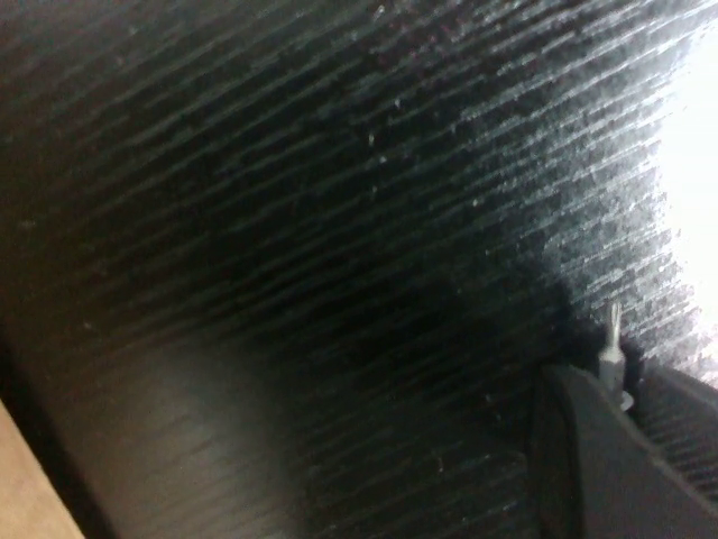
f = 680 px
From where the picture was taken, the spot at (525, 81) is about 11 centimetres away.
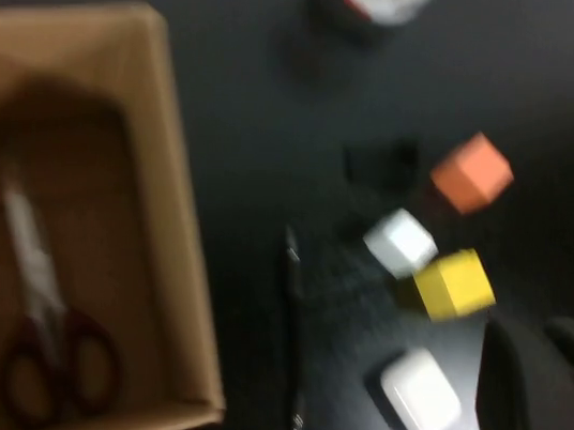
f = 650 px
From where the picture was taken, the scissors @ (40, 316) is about 40 centimetres away.
